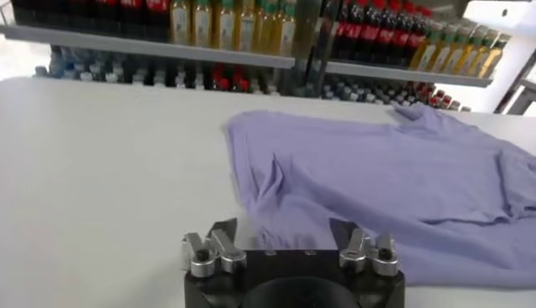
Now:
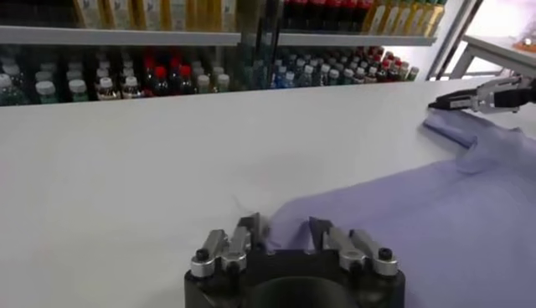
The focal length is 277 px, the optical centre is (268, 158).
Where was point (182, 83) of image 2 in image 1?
hidden
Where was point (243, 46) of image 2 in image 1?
[296, 70]
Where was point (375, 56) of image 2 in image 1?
[424, 92]
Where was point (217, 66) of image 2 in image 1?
[271, 85]
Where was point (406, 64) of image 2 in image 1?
[457, 103]
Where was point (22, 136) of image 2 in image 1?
[132, 101]
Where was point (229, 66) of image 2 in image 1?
[282, 86]
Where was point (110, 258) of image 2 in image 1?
[174, 170]
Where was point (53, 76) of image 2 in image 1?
[144, 78]
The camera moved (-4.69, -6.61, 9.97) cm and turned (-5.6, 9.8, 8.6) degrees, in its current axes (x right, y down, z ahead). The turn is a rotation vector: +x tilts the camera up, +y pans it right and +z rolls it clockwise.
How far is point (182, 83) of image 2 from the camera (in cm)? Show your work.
Same point in image 1: hidden, so can't triangulate
Estimated depth ~ 88.1 cm
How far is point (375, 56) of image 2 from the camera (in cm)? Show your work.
Same point in image 1: (424, 92)
Lens distortion: small
With the camera's turn undone = (424, 92) rotated by (5.6, -9.8, -8.6) degrees = (358, 50)
Parallax in x = 358 - 375 = -17 px
Pixels from centre = 358 - 268 = 90 px
Depth = (focal length * move right - pixels from centre * move ahead) / parallax = (277 * (-4.69) - 90 * 9.97) / (-17) = (-1299.13 - 897.3) / (-17) = -2196.43 / (-17) = 129.2 cm
